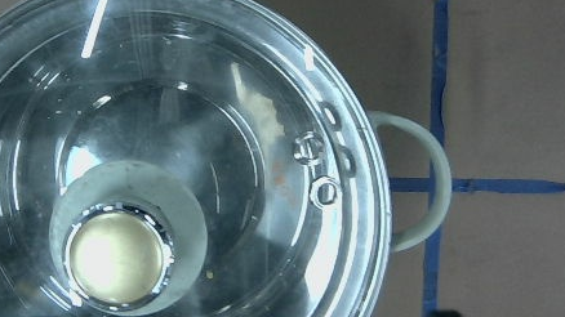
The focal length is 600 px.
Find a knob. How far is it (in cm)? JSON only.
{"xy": [116, 254], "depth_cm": 23.5}
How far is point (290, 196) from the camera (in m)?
0.369
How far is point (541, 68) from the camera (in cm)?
40.6
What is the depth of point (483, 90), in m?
0.410
